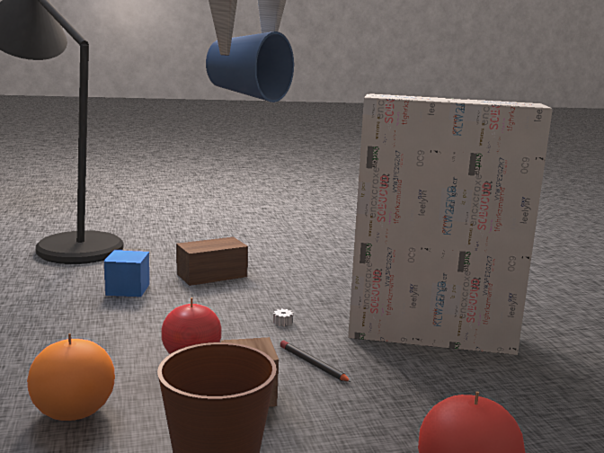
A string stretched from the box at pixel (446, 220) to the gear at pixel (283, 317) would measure 9.2 inches.
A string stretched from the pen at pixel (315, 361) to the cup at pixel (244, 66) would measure 13.9 inches.
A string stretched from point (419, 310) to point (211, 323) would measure 9.6 inches.
